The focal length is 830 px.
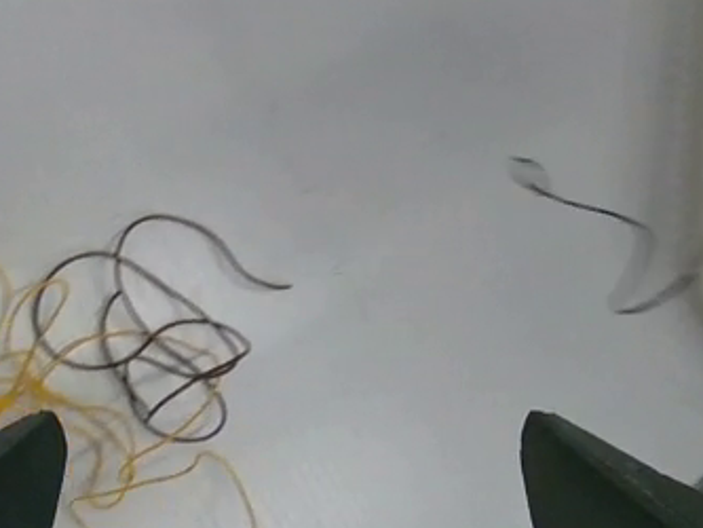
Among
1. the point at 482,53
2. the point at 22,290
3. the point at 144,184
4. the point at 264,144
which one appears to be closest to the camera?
the point at 22,290

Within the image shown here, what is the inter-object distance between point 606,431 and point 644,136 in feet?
0.574

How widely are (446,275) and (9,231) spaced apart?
215mm

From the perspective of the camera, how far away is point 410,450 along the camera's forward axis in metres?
0.414

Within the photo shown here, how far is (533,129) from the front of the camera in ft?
1.530

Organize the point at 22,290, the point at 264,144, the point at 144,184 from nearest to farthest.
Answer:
the point at 22,290, the point at 144,184, the point at 264,144

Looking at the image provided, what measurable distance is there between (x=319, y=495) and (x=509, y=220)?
0.179 metres

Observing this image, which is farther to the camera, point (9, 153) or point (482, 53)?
point (482, 53)

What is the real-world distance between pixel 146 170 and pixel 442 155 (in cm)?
15.5

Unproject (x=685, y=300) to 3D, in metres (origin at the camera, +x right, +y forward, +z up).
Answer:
(0.199, 0.511, -0.023)

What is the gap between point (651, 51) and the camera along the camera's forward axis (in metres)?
0.513

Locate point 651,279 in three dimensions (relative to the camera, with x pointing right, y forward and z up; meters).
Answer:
(0.174, 0.498, -0.010)

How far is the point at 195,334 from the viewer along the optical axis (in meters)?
0.370

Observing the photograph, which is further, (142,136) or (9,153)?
(142,136)

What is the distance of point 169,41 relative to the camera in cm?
38.0

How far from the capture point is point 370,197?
417 millimetres

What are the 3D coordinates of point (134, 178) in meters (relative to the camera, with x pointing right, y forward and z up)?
(-0.099, 0.366, 0.038)

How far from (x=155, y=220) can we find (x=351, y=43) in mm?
137

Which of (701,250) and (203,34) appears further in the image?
(701,250)

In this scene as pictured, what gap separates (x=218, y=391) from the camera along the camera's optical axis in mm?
372

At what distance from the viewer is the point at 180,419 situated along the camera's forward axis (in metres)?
0.363

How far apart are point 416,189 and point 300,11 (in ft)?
0.341

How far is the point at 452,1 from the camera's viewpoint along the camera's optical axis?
17.79 inches
